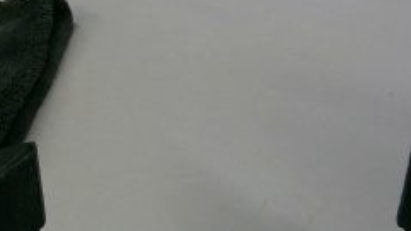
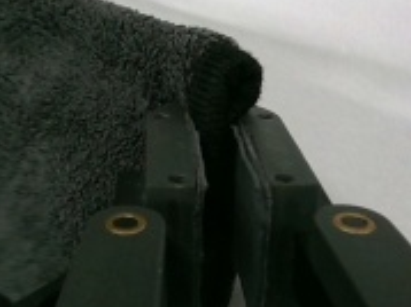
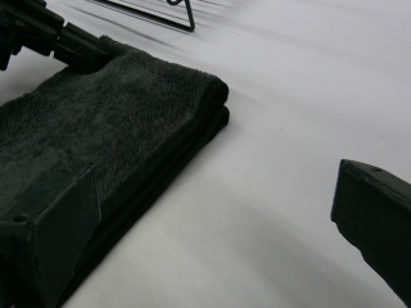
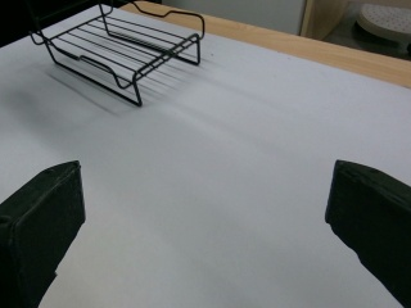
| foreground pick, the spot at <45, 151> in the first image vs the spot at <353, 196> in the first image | The spot at <353, 196> in the first image. |
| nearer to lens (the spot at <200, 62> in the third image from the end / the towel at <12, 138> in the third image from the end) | The spot at <200, 62> in the third image from the end. |
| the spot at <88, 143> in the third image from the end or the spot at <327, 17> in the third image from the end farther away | The spot at <327, 17> in the third image from the end. |
